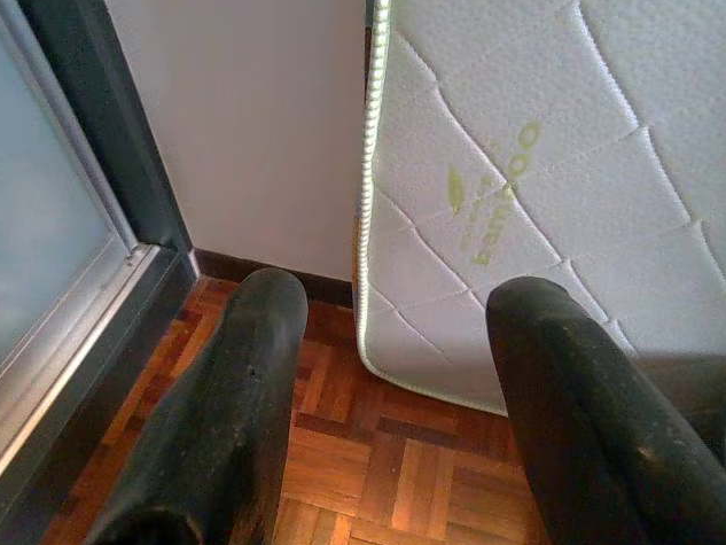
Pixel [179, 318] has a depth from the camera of 32.7 in.
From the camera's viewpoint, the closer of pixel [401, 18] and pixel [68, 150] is pixel [401, 18].
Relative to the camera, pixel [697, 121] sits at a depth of 11.7 in.
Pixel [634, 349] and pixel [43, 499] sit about 30.1 in from each other.
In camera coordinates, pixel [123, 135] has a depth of 23.4 in.
